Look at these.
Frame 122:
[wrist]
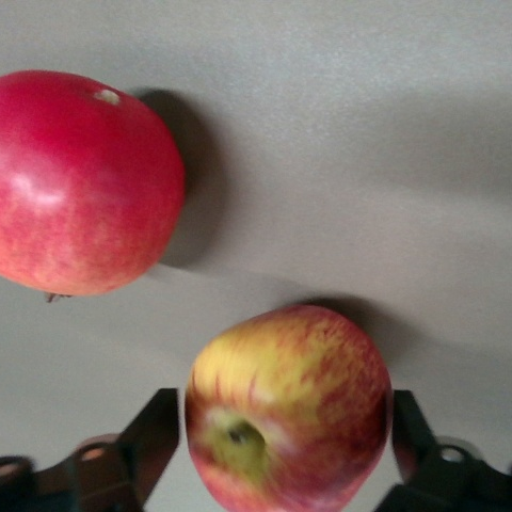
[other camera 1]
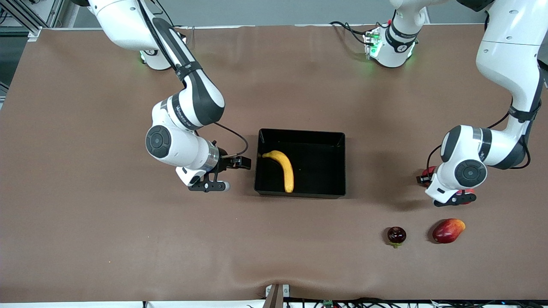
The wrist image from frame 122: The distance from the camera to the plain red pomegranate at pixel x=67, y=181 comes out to 0.12 m.
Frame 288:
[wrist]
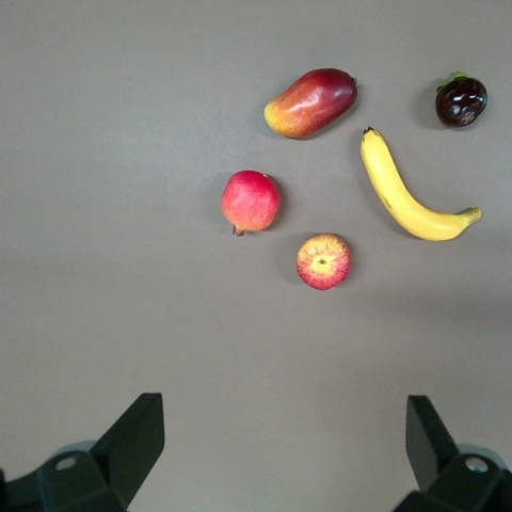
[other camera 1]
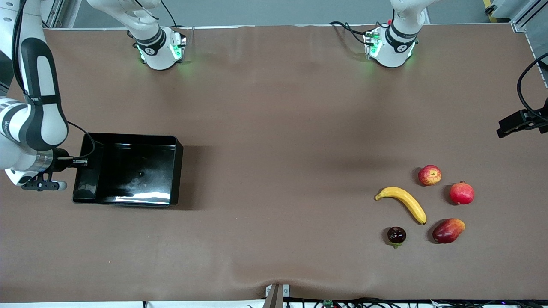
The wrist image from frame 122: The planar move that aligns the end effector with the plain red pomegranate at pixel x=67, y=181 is 0.06 m to the left and 0.09 m up.
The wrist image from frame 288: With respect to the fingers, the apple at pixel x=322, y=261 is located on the right.
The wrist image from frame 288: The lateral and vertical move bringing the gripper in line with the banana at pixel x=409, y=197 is 0.14 m to the right and 0.11 m up.
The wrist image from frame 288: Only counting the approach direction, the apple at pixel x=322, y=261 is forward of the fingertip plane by 0.37 m.
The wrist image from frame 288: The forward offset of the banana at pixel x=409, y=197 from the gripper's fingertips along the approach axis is 0.39 m.
